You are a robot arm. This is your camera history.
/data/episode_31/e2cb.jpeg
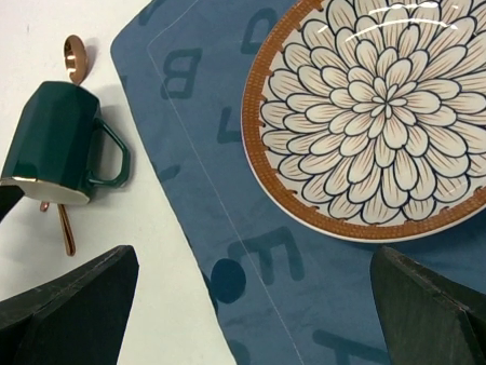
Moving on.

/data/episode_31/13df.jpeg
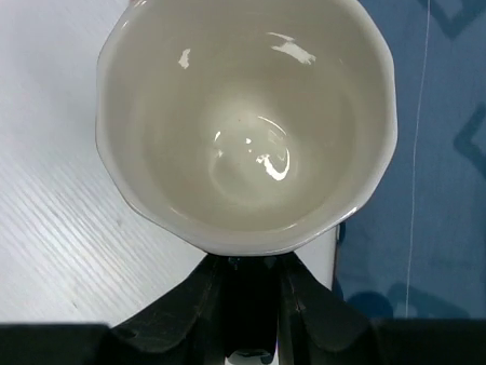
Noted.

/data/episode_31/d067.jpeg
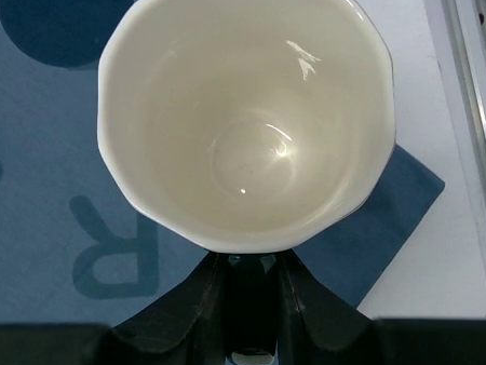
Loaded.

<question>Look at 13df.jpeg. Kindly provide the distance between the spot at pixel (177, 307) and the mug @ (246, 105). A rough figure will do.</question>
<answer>8 cm</answer>
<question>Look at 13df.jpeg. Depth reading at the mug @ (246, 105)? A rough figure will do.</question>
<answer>14 cm</answer>
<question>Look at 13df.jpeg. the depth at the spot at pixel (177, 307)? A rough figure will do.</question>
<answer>9 cm</answer>
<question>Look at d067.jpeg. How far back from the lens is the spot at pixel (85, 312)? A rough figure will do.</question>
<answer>22 cm</answer>
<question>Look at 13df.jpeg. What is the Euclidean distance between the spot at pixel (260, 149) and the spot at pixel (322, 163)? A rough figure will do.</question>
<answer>2 cm</answer>
